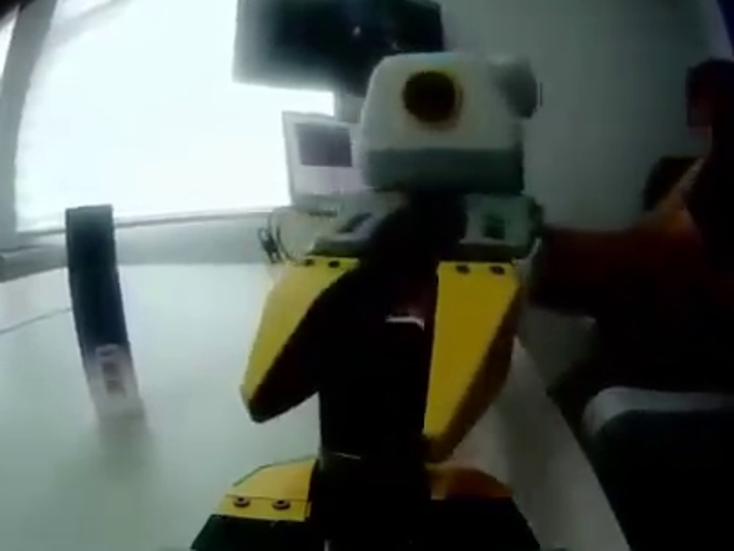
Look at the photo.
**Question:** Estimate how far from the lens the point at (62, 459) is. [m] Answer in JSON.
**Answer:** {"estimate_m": 0.146}

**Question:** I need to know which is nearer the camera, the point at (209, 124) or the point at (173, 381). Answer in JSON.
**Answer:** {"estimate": "point at (173, 381)"}

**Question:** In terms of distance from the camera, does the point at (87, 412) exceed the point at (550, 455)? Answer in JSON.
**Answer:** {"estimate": true}

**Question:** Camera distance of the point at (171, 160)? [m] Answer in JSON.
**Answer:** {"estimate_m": 1.276}

